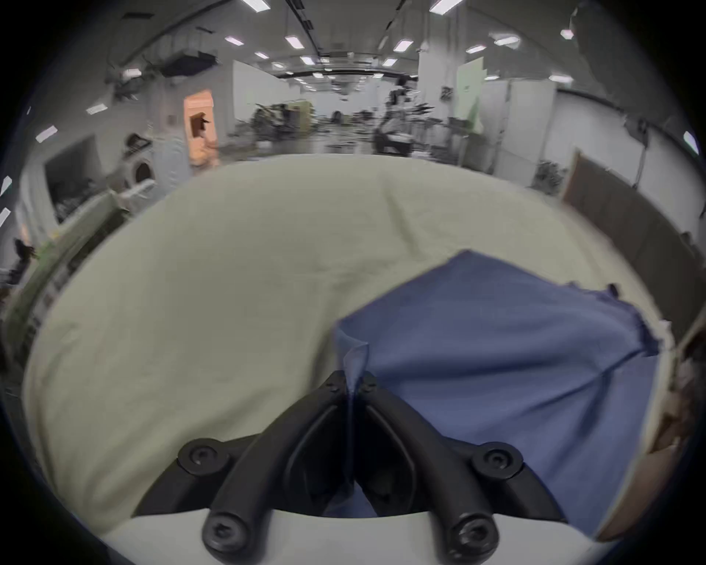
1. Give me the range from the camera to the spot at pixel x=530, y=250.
253 millimeters
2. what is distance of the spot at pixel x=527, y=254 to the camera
244 millimeters
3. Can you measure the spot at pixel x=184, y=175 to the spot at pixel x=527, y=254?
2913 millimeters
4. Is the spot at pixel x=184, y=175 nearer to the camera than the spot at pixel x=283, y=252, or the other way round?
the spot at pixel x=283, y=252
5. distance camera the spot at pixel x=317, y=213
296 millimeters
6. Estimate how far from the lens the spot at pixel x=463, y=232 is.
270 millimeters
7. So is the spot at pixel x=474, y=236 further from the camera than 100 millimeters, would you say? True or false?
true
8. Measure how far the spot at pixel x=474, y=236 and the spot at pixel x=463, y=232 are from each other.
17 millimeters
